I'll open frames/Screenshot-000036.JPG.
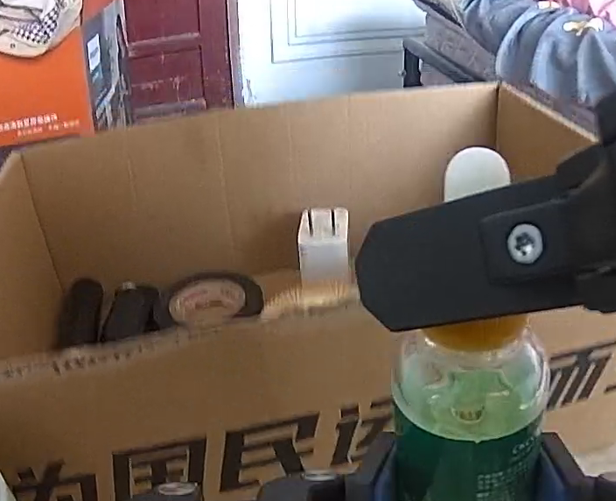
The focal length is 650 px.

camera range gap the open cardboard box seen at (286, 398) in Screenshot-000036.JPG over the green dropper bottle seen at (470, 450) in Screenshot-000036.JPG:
0.105 m
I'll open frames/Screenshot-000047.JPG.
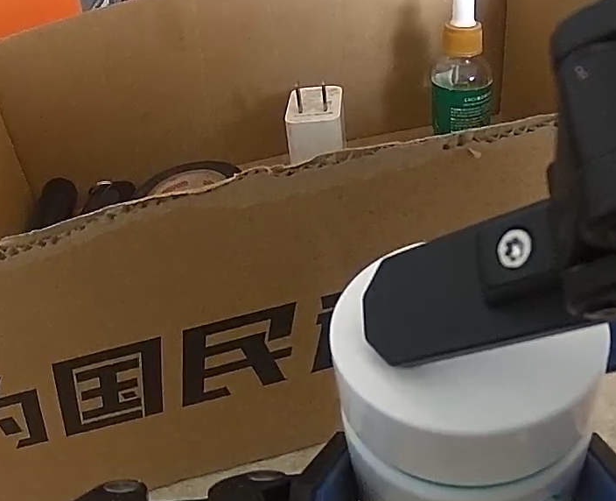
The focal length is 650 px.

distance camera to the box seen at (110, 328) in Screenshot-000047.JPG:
0.175 m
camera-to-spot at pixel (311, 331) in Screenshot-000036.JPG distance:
0.202 m
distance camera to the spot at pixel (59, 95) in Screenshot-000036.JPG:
1.248 m
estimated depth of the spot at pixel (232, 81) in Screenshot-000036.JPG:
2.135 m
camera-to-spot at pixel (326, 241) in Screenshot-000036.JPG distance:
0.365 m
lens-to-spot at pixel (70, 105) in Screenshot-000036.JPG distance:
1.259 m
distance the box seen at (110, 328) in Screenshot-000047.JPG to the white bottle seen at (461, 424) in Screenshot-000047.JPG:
0.115 m
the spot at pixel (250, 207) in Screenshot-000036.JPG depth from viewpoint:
0.413 m
